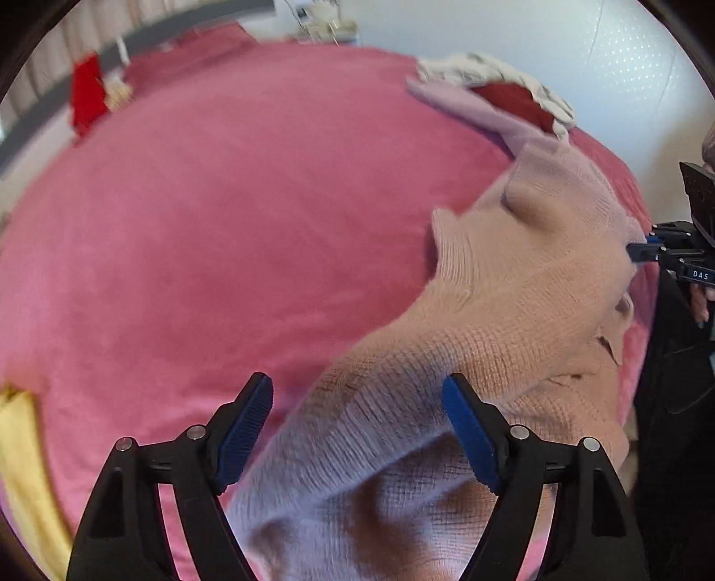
The surface at column 492, row 384 is how far from the camera?
[A] 8 cm
[B] 5 cm
[C] 11 cm
-> [C]
How far does the surface at column 331, row 459 lie from the point of view of this shot?
[A] 7 cm
[B] 11 cm
[C] 18 cm
[D] 4 cm
-> [B]
How much distance separates the camera from the surface at column 391, row 173?
[A] 51 cm
[B] 25 cm
-> [B]
